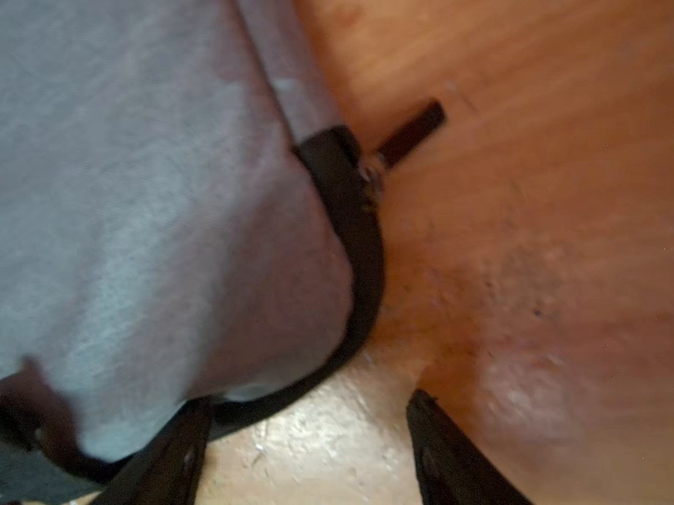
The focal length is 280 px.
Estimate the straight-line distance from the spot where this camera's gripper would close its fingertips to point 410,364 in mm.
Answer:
35

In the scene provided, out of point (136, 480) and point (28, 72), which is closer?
point (136, 480)

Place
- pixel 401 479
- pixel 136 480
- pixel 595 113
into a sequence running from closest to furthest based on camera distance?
pixel 136 480
pixel 595 113
pixel 401 479

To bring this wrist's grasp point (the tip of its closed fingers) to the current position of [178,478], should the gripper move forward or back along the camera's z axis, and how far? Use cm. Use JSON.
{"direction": "back", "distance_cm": 2.0}

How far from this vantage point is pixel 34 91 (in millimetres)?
96

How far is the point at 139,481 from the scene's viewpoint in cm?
5.8

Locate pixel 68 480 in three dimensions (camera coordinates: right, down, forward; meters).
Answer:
(-0.104, 0.082, 0.101)

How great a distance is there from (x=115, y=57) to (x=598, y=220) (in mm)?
157

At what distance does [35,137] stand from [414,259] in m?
0.146

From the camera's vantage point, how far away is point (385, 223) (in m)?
0.098

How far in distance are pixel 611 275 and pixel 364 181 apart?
0.236ft

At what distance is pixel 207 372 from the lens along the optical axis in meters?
0.086

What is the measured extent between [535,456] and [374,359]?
2.12 inches

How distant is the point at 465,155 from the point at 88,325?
135 millimetres

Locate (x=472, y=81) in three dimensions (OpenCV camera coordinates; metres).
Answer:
(0.040, -0.048, 0.089)

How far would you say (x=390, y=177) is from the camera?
0.096 m

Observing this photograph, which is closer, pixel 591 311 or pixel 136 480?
pixel 136 480

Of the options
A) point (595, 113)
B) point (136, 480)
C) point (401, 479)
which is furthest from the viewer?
point (401, 479)

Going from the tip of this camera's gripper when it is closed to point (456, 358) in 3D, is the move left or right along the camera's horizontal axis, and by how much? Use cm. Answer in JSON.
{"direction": "right", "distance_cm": 4.6}

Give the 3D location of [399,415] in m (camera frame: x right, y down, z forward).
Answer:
(0.021, 0.053, 0.101)

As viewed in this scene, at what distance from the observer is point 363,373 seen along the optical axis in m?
0.103

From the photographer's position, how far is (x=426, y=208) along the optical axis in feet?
0.309

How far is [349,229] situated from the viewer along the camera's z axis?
0.088 m

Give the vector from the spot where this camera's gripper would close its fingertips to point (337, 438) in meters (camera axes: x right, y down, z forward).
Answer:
(0.007, 0.015, 0.012)

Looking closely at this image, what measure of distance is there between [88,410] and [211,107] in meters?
0.101

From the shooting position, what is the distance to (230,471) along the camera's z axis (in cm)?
12.1
